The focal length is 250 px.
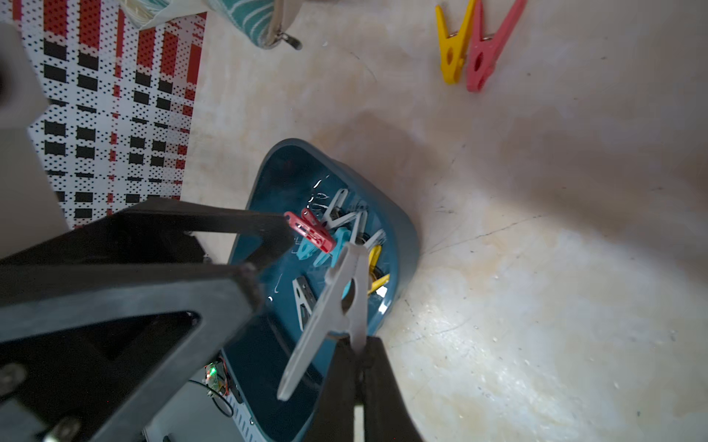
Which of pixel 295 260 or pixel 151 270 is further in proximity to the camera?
pixel 295 260

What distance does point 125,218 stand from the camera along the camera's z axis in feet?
0.381

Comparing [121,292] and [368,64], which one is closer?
[121,292]

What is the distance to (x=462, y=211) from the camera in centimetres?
18.7

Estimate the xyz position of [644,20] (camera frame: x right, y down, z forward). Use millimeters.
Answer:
(155, -99, 132)

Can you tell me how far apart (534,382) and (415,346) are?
0.083 metres

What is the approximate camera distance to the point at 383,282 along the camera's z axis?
214 millimetres

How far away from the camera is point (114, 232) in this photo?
0.366 feet

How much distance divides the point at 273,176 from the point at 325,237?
7.4 centimetres

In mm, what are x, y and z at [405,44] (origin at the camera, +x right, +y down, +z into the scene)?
(43, -139, 212)

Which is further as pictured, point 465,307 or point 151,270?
point 465,307

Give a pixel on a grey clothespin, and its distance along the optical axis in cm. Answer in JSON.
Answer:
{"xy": [341, 298], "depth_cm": 8.6}

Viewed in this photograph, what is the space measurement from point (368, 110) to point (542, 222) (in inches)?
6.48

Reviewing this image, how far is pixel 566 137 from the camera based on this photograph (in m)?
0.151

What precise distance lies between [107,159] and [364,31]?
0.513 metres

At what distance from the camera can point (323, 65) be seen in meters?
0.269

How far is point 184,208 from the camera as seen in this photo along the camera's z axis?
121 millimetres

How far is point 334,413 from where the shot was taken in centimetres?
6.1
